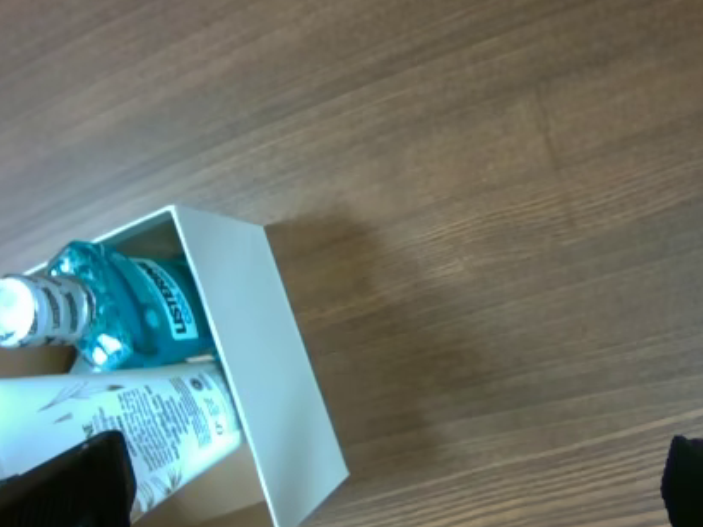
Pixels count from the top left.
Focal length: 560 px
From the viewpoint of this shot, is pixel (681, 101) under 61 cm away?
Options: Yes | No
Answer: Yes
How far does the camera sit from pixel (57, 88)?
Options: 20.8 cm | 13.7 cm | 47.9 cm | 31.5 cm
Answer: 47.9 cm
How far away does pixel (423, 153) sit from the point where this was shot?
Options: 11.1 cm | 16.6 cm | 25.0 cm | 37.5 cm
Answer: 37.5 cm
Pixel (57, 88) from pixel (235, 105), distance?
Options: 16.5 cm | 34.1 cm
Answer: 16.5 cm
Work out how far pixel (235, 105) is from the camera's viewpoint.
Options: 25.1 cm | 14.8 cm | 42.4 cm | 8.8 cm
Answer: 42.4 cm
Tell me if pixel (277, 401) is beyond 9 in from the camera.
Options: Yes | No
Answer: Yes
